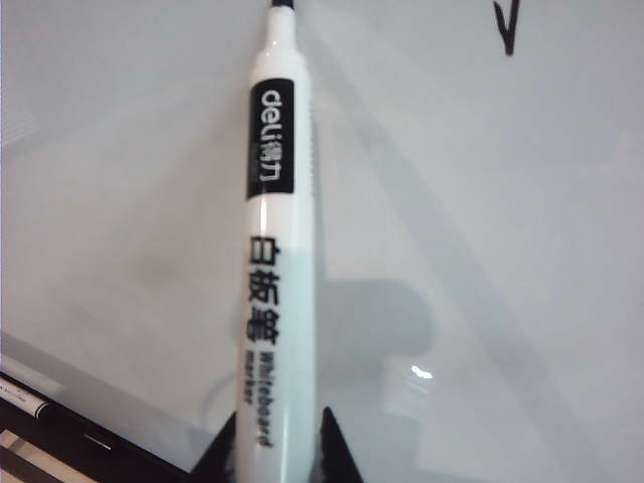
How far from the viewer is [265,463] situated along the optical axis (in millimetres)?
78

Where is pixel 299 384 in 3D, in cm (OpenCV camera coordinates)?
(-0.5, 2.7, 8.5)

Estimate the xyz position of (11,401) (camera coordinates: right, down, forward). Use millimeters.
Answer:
(-301, 154, 435)

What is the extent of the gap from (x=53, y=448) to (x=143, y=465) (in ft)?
0.292

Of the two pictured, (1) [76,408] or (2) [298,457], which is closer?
(2) [298,457]

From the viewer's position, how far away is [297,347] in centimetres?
8.6

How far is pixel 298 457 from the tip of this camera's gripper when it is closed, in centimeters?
1.7

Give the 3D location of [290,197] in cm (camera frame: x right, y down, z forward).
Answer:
(-0.8, -0.9, 9.4)

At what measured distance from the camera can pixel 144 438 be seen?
1.234ft

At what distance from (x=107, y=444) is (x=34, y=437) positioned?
0.074 meters

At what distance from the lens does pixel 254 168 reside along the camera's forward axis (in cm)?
9.4

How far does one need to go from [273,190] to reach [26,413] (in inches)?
18.28

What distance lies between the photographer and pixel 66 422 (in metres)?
0.418

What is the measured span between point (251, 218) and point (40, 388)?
445mm

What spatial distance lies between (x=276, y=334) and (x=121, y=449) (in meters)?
0.392

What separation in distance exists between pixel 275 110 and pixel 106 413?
0.375 metres

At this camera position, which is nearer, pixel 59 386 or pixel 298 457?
pixel 298 457

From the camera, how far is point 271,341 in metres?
0.085

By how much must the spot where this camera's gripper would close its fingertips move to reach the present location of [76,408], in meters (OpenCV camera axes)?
(-0.215, 0.113, 0.315)

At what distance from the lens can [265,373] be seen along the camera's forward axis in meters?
0.083

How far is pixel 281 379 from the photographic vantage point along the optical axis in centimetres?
8.3

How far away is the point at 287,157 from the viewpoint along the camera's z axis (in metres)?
0.096
